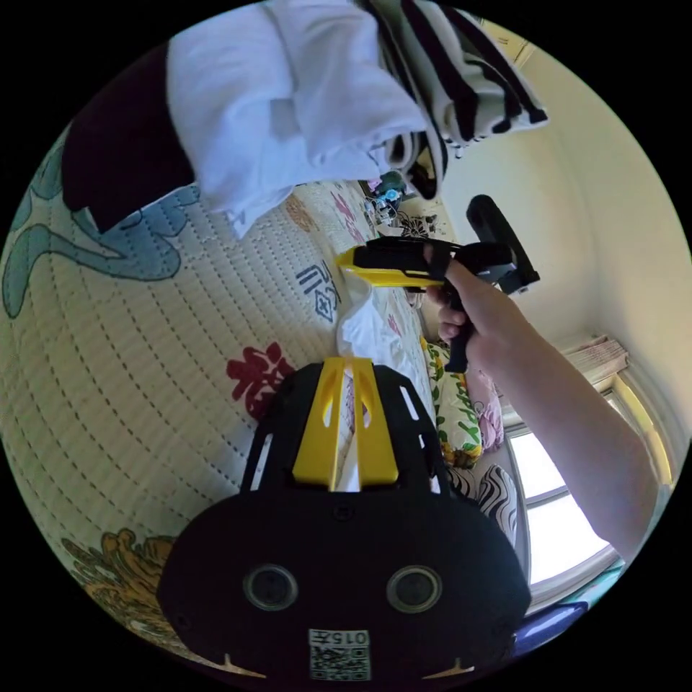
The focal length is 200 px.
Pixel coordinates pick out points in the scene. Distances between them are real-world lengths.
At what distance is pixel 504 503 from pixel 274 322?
1.230 meters

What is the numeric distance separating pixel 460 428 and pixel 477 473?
1.349ft

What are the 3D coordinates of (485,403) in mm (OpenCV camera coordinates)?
(866, 320, 1108)

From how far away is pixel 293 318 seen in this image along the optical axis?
15.4 cm

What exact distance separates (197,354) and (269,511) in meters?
0.076

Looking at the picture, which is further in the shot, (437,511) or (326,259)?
(326,259)

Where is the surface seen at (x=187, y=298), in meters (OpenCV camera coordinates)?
(-0.082, -0.027, 0.081)

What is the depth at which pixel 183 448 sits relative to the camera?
6.3 centimetres

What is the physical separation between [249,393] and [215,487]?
0.172ft

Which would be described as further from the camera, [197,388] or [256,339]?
[256,339]

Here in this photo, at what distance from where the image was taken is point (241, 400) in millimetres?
98

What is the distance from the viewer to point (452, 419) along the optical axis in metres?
1.048

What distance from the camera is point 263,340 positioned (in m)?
0.122

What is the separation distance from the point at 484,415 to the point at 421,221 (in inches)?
57.76

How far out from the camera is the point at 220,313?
98mm

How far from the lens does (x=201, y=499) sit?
0.060 meters

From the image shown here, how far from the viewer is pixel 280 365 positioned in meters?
0.130

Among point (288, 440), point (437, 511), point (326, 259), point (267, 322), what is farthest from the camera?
point (326, 259)

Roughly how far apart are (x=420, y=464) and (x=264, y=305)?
0.129 metres

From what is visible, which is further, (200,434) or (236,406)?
(236,406)

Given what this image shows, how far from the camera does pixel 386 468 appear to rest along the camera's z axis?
62 mm

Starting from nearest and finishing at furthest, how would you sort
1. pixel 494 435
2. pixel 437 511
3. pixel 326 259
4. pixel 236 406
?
pixel 437 511 < pixel 236 406 < pixel 326 259 < pixel 494 435

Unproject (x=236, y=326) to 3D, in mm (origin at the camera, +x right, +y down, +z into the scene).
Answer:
(-65, -16, 106)
